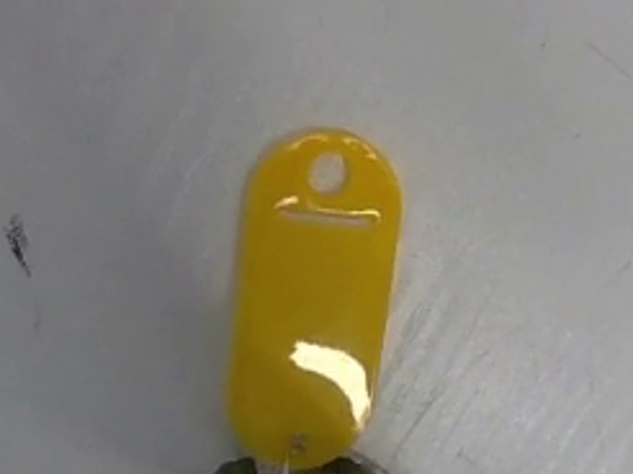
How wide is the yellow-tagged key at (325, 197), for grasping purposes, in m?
0.022 metres.
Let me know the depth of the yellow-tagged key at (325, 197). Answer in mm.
138 millimetres.
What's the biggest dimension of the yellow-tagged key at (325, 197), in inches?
1.9 inches.
